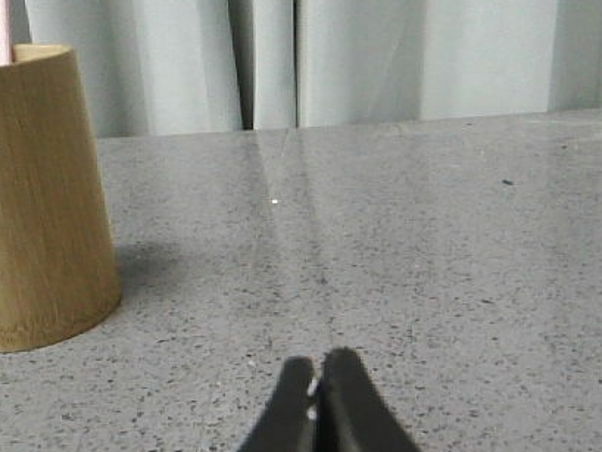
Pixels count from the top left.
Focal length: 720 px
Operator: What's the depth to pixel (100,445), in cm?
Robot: 27.2
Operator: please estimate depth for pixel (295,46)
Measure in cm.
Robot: 66.5
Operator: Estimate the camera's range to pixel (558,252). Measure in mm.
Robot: 390
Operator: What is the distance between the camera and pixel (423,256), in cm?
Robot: 39.8
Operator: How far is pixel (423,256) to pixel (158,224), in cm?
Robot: 18.0
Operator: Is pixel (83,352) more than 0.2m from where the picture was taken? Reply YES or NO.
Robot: YES
